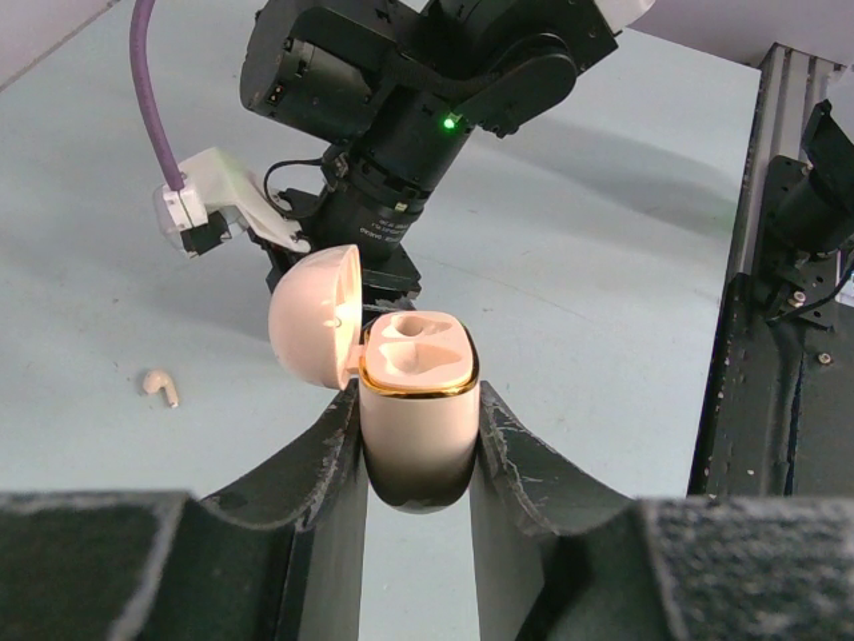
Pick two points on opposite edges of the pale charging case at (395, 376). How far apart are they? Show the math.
Actual size ≈ 5.0 cm
Opposite edges: (307, 257), (469, 476)
Size in pixels = √((469 − 307)² + (476 − 257)²) = 272 px
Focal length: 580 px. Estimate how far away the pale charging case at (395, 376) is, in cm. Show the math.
Distance = focal length × actual size ÷ size in pixels = 580 × 5.0 ÷ 272 = 10.7 cm
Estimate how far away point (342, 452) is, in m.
0.10
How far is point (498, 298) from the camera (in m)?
0.48
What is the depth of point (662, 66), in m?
0.67
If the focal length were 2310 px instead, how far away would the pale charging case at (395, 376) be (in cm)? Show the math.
Distance = focal length × actual size ÷ size in pixels = 2310 × 5.0 ÷ 272 = 42.5 cm
